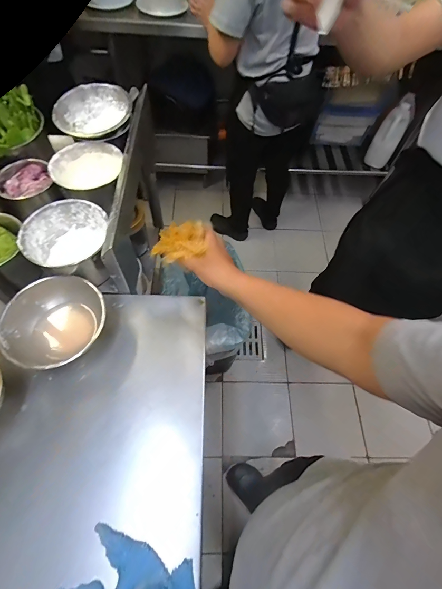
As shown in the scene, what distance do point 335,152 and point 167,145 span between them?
1.003 metres

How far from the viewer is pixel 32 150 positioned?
73.9 cm

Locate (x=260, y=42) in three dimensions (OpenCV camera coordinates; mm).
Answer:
(125, -795, 938)

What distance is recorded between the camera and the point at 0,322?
1.671ft

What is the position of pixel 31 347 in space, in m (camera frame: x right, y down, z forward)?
(-0.336, 0.094, 0.528)

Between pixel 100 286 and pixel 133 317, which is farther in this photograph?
pixel 100 286

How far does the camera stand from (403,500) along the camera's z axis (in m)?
0.226

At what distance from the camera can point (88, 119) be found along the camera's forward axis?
2.509ft

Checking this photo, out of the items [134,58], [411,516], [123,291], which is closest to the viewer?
[411,516]

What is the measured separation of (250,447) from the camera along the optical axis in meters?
1.272

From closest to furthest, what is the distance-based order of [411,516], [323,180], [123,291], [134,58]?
[411,516] < [123,291] < [134,58] < [323,180]

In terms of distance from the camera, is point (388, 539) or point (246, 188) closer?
point (388, 539)

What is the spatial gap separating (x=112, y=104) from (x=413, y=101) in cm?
155.3

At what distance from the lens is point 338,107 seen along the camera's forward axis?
159.9 cm

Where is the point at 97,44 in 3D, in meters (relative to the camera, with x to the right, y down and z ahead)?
(-0.505, -1.026, 1.221)

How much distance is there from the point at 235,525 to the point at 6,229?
1.231 meters

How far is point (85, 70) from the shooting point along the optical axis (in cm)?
130.8

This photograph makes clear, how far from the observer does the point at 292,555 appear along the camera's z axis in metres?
0.295

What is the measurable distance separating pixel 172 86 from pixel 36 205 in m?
1.488

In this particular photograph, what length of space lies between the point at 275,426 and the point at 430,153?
1.163 meters

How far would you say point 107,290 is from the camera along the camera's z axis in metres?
0.639

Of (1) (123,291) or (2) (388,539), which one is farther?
(1) (123,291)

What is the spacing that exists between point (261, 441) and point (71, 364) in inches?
40.18
